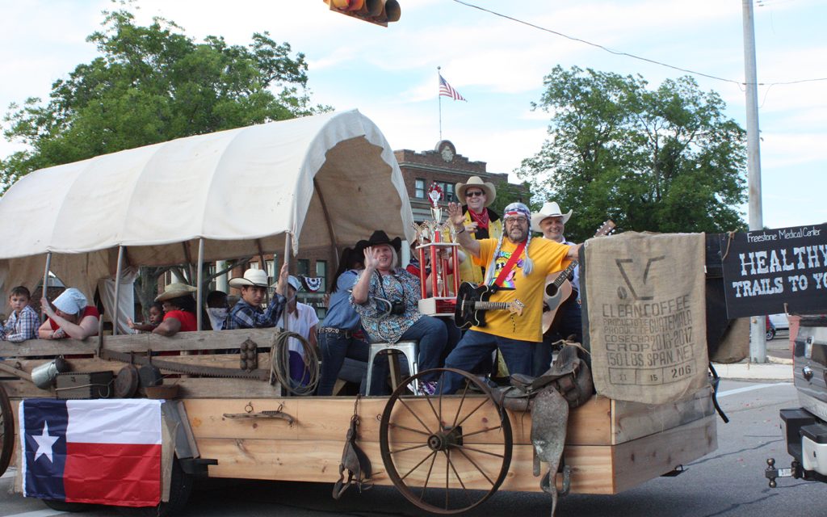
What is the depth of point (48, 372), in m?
7.39
